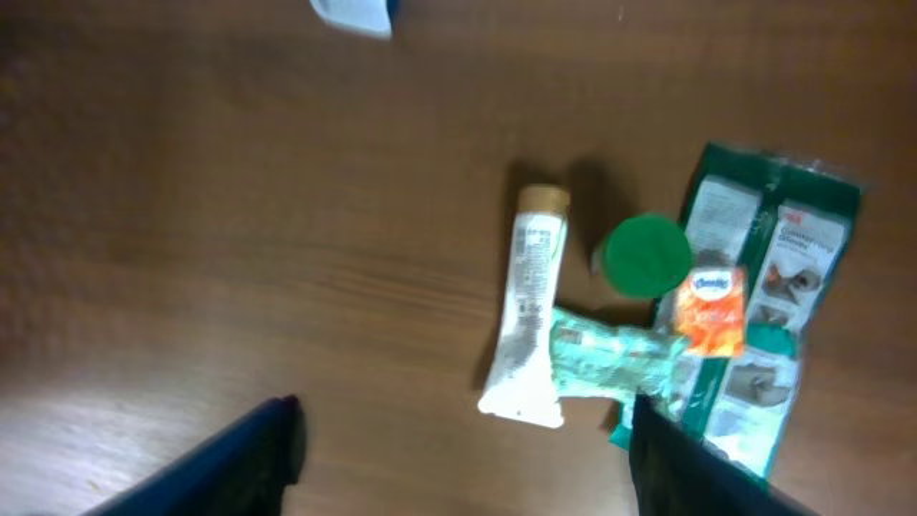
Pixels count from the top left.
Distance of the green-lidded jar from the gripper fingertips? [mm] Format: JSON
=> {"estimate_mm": 309}
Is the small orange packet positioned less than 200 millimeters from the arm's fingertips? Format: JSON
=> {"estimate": false}
